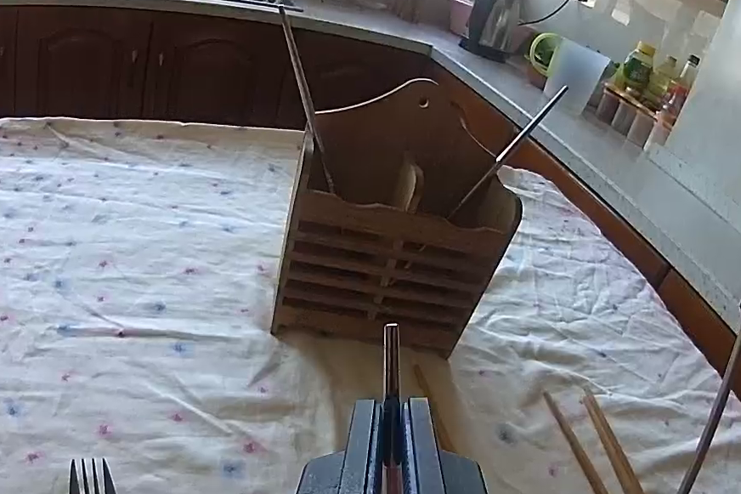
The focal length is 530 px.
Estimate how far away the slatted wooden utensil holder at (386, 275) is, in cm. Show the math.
Actual span: about 14.9 cm
Edges: (291, 199), (516, 228)
Apparent span = sqrt((516 - 291)^2 + (228 - 199)^2) = 227 px
Distance from the camera = focal length * actual span / apparent span = 530 * 14.9 / 227 = 34.8 cm
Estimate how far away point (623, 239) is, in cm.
73.8
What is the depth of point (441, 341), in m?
0.399
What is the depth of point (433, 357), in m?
0.404
